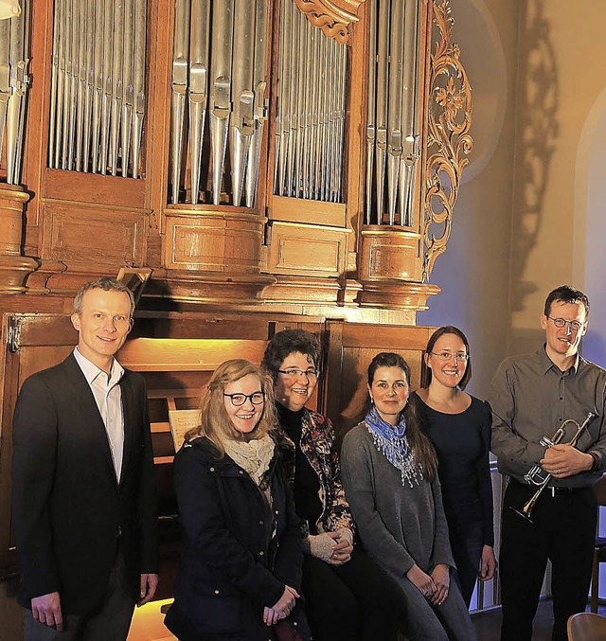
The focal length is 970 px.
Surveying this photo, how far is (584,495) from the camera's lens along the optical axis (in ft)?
15.1

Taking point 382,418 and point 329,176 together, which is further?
point 329,176

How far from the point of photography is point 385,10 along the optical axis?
5.44 m

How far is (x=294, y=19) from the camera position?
505cm

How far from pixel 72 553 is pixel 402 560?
4.74 feet

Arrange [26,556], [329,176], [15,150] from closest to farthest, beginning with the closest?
[26,556], [15,150], [329,176]

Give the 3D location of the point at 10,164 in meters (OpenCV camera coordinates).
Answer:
(-1.28, -0.68, 4.26)

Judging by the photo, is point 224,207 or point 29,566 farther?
point 224,207

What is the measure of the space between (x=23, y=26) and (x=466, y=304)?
3.64 m

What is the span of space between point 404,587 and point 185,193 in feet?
7.08

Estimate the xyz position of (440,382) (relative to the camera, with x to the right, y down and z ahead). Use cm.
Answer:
(64, 29, 453)

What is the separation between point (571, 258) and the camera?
668 cm

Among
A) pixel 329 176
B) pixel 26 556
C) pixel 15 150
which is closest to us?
pixel 26 556

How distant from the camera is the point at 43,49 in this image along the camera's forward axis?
4336 mm

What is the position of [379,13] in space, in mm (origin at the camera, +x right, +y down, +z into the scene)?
(426, -1713, 5441)

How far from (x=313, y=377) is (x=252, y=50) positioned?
5.63ft

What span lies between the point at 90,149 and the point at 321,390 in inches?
64.3

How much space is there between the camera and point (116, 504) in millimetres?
3508

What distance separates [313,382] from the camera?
168 inches

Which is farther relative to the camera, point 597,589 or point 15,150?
point 597,589

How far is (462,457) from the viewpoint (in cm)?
448

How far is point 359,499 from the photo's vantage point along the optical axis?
421 cm

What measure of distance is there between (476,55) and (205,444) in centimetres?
421
